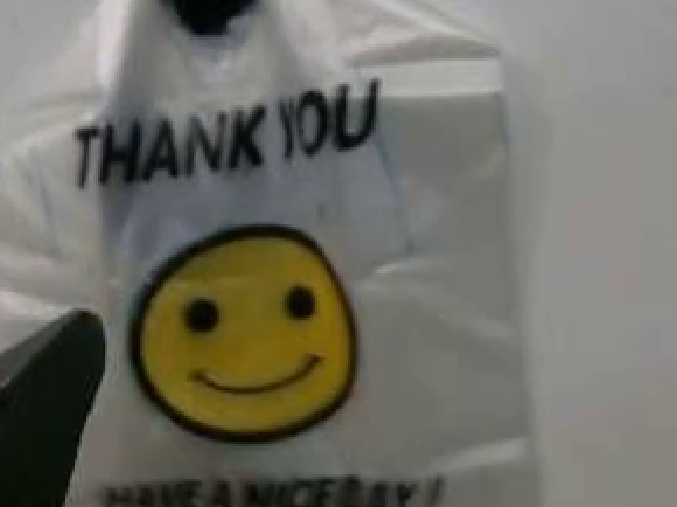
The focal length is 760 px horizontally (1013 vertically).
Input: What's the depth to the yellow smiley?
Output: approximately 41.4cm
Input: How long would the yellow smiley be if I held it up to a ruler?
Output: approximately 12.5cm
